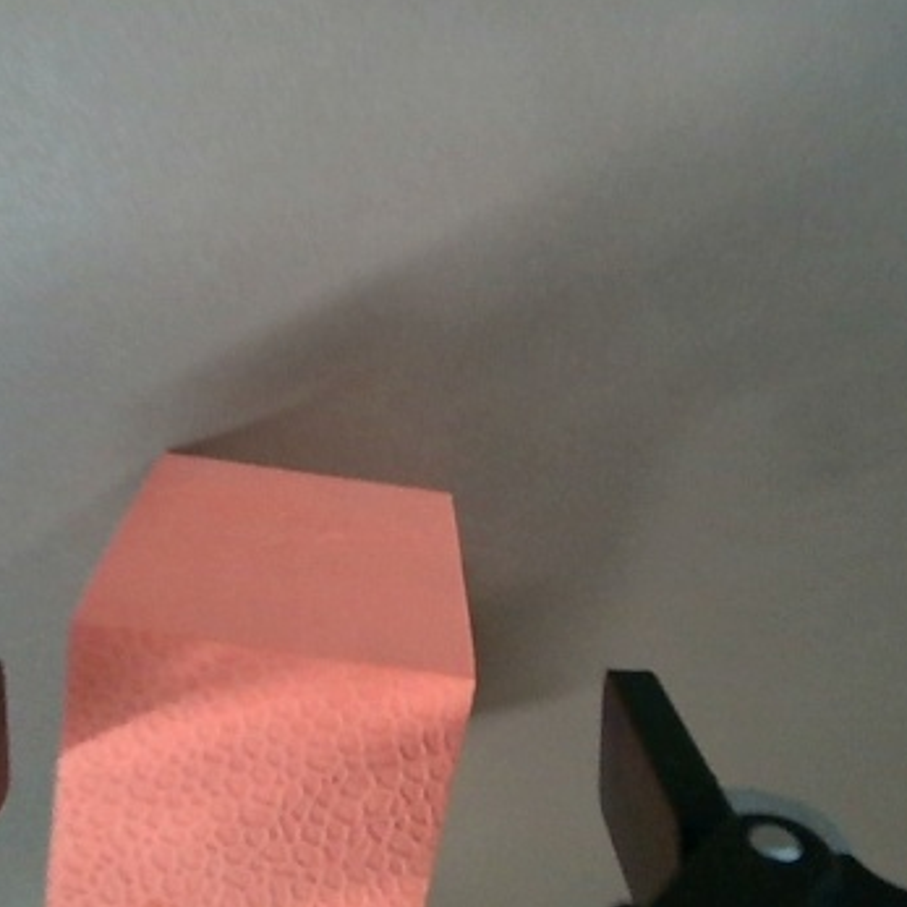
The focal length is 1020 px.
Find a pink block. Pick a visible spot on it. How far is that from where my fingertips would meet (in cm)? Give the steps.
Where the fingertips would meet: at (305, 718), depth ≈ 16.4 cm
Pink block: at (275, 675), depth ≈ 14.6 cm
Forward = object depth - fingertip depth = 14.6 - 16.4 = -1.8 cm
Right of the fingertips ≈ -0.3 cm
Down from the fingertips ≈ -1.3 cm
Straight-line distance = √(forward² + right² + down²) = √((-1.8)² + (-0.3)² + (-1.3)²) = 2.2 cm
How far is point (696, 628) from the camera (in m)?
0.214
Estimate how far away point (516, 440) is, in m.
0.201
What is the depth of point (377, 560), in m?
0.174
